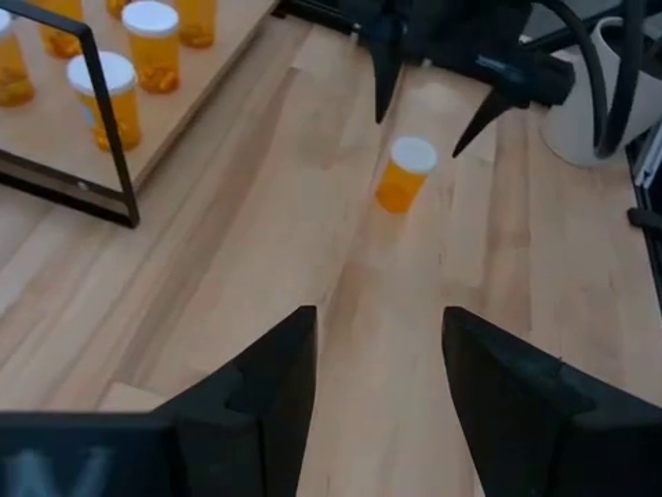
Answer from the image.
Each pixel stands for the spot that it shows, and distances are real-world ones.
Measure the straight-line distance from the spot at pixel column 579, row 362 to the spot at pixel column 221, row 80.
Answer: 19.0 inches
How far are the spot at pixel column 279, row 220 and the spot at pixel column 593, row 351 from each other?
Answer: 12.8 inches
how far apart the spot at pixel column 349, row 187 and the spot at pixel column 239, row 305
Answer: 7.0 inches
